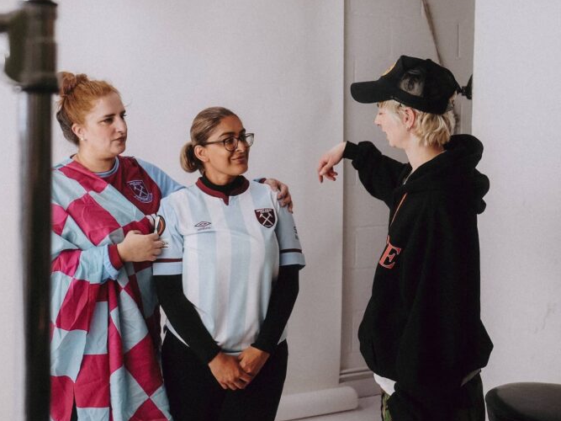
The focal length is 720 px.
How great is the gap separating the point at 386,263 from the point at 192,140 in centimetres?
63

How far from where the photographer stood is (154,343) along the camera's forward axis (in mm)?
2033

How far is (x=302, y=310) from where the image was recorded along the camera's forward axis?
10.8 feet

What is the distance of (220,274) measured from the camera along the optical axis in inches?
72.3

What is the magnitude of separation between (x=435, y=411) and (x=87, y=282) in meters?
0.93

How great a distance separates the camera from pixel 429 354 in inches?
62.2

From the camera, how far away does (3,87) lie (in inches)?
98.0

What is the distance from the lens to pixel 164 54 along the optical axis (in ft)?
9.46

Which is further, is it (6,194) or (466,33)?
(466,33)

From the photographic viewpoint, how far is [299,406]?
324cm

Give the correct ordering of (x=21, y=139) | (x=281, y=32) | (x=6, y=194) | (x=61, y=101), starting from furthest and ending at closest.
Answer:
(x=281, y=32), (x=6, y=194), (x=61, y=101), (x=21, y=139)

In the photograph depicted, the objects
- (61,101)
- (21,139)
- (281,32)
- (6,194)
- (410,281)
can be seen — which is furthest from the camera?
(281,32)

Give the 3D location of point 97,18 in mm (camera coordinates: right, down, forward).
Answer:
(-708, -745, 2749)

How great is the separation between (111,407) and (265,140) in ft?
5.00

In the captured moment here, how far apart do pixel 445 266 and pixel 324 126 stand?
5.66ft

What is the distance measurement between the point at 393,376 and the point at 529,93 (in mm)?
1021

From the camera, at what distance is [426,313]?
1586 millimetres

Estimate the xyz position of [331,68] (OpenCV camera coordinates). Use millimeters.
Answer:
(226, -631, 3234)

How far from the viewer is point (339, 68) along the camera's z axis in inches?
128

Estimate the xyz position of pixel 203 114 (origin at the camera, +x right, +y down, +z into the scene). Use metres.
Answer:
(-0.21, -0.26, 1.92)

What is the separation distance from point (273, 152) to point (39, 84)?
2630 mm

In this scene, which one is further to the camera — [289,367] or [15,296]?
[289,367]

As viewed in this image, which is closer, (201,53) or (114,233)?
(114,233)
